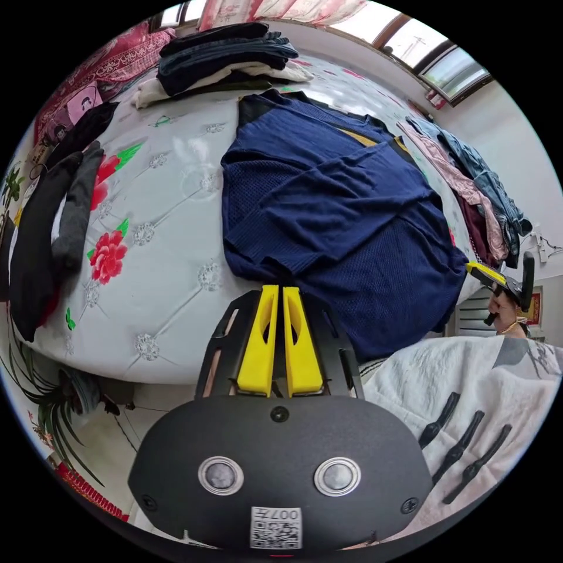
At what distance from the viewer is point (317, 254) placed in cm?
22.5

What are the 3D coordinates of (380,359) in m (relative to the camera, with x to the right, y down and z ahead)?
(0.173, 0.129, 0.245)

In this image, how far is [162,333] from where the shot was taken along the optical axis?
175 millimetres

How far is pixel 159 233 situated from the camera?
0.634ft

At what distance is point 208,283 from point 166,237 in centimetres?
9.7

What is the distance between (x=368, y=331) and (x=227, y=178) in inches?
12.85

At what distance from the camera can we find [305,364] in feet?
0.227

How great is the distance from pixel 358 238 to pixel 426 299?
212 millimetres

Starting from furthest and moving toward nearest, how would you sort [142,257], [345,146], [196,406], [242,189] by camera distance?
[345,146] → [242,189] → [142,257] → [196,406]

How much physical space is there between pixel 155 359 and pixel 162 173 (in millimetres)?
298

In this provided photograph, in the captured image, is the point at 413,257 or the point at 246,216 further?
the point at 413,257

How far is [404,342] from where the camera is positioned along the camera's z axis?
258 mm

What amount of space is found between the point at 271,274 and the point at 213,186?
0.563ft

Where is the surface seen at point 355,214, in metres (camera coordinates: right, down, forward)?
(0.125, -0.124, 0.255)

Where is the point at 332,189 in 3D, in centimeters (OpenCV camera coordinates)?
(8.4, -16.5, 24.8)

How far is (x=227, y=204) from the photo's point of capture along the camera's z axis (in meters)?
0.216

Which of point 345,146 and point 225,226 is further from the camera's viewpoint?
point 345,146

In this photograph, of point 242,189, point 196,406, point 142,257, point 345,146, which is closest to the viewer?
point 196,406

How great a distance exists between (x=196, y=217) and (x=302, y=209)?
0.524 ft

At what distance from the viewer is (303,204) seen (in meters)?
0.237

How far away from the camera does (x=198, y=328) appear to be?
0.613 ft

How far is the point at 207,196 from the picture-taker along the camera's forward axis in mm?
216

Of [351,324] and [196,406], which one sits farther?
[351,324]
